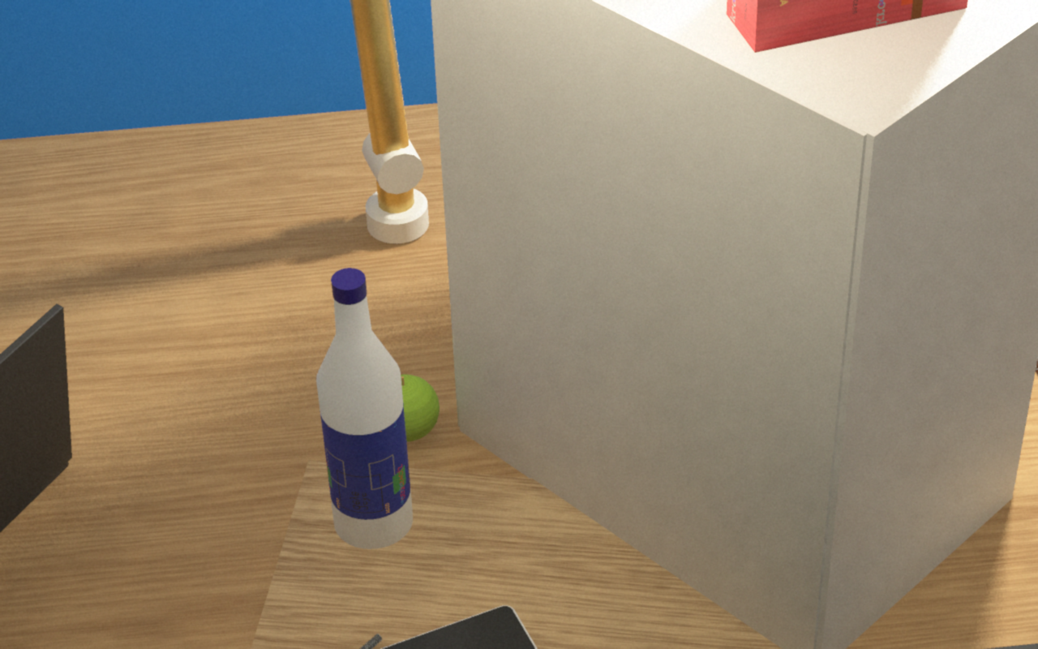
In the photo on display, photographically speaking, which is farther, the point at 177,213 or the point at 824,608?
the point at 177,213

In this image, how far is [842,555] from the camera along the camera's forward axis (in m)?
1.788

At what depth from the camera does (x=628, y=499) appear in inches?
76.83

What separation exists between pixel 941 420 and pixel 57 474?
2.830ft

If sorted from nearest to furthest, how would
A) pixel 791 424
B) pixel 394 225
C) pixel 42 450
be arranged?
1. pixel 791 424
2. pixel 42 450
3. pixel 394 225

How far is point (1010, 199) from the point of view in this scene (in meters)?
1.705

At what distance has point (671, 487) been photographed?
1.890 m

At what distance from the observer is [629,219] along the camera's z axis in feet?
5.700

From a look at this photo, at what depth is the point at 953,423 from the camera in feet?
6.016

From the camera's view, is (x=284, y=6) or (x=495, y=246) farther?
(x=284, y=6)

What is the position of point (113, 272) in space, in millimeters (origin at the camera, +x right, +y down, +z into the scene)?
(-446, -58, 2322)

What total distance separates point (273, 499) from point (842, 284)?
2.299 ft

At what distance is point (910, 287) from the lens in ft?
5.394

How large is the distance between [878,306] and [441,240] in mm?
819

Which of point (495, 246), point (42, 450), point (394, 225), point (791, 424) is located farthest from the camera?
point (394, 225)

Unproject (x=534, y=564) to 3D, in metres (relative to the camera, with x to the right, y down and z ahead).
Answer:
(0.015, 0.224, 1.975)

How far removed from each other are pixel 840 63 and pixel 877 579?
52.8cm

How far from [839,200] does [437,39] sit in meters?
0.433

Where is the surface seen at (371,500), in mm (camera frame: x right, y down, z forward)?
(-136, 162, 1952)

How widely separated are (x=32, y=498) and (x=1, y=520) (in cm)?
4.6

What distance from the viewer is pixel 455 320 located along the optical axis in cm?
201.7

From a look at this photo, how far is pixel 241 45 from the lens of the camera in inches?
97.06

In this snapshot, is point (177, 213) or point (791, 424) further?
point (177, 213)
